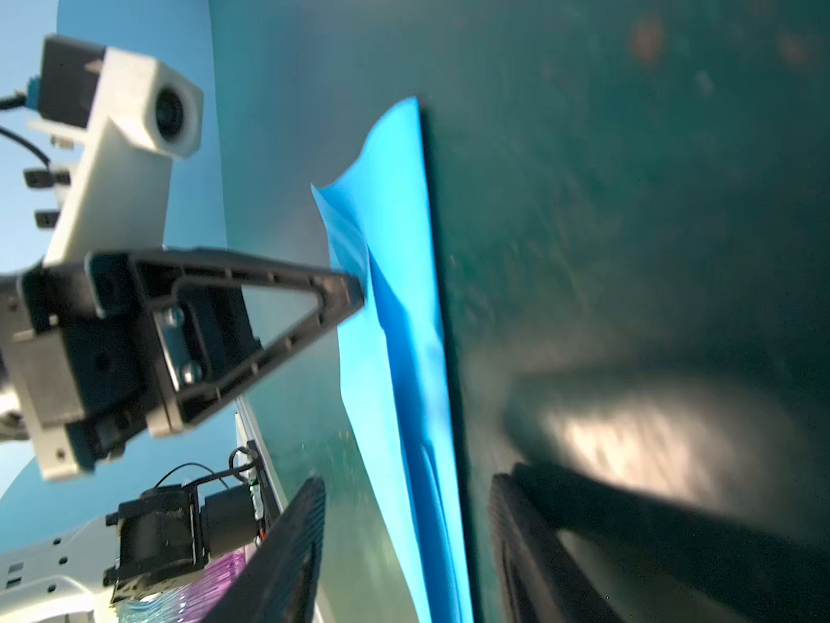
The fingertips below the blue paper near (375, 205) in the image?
Yes.
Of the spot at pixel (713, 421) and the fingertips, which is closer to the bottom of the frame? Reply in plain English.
The fingertips are nearer the bottom of the frame than the spot at pixel (713, 421).
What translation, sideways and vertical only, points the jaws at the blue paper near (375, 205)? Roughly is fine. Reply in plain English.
Move 0.01 meters left and 0.05 meters up.
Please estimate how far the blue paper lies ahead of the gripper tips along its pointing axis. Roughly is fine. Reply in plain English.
0.07 meters.
